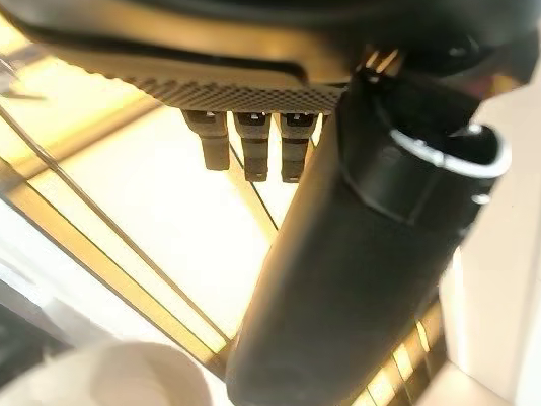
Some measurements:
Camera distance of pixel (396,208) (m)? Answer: 0.050 m.
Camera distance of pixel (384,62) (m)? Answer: 0.052 m.
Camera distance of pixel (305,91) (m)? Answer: 0.068 m.
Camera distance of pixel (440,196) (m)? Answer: 0.049 m.
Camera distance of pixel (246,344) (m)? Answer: 0.080 m.
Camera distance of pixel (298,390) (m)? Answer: 0.079 m.
